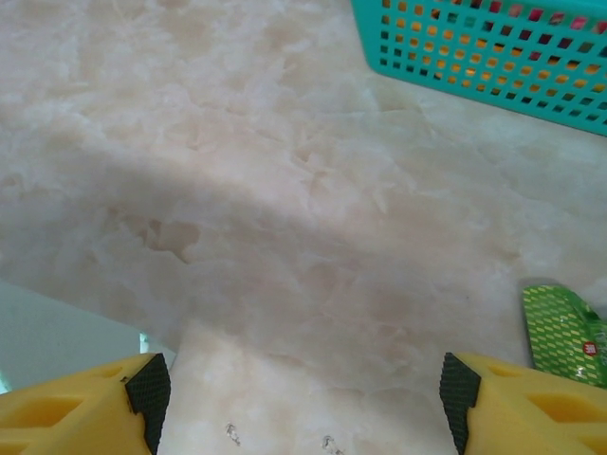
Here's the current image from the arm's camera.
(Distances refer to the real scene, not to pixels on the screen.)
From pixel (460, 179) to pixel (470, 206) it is two centimetres.
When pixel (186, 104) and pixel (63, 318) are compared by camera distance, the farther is pixel (186, 104).
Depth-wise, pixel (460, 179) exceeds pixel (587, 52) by five centimetres.
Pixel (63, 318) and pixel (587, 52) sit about thirty-five centimetres from each other.
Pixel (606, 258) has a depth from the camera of twenty-two centimetres.
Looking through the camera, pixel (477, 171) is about twenty-six centimetres away.
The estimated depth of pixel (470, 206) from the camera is twenty-five centimetres.
